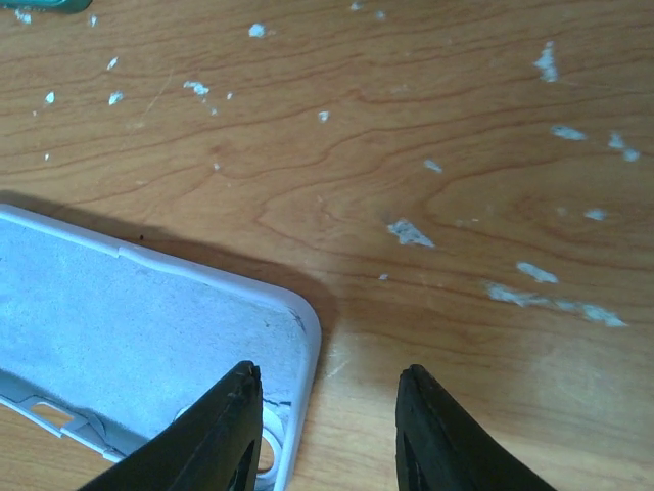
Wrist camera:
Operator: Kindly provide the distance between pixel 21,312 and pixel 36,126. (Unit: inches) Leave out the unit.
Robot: 3.0
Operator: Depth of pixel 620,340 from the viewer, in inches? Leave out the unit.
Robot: 3.9
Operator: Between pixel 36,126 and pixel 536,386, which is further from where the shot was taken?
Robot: pixel 36,126
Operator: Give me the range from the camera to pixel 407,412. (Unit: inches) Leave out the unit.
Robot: 3.4
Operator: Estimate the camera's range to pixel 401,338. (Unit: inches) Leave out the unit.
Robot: 4.6
